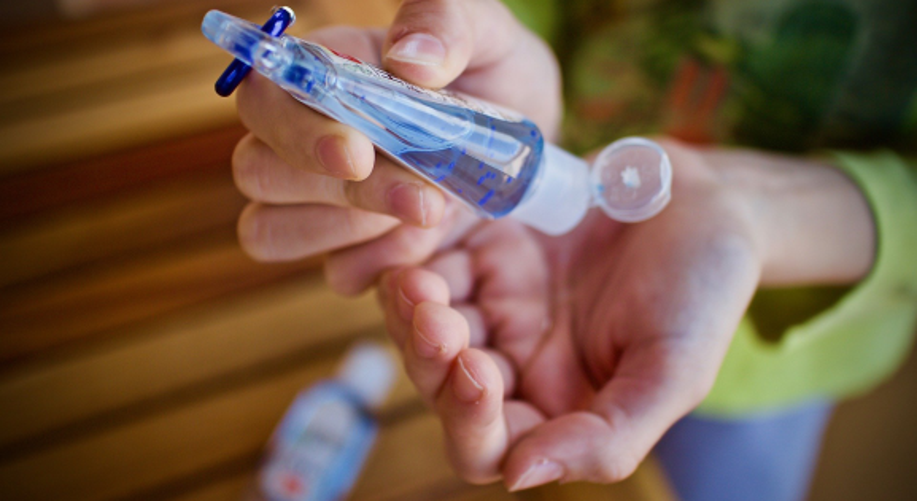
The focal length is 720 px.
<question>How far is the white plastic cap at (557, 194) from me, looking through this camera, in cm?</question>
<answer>The depth is 18.3 centimetres.</answer>
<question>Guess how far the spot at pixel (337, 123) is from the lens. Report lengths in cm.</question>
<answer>About 14.4 centimetres from the camera.</answer>
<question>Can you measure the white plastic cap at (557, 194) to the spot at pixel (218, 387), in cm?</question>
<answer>13.4 centimetres</answer>
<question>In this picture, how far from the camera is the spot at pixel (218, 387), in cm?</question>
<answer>The spot at pixel (218, 387) sits about 23.9 centimetres away.</answer>
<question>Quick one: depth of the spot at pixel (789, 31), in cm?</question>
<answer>23.3 centimetres.</answer>
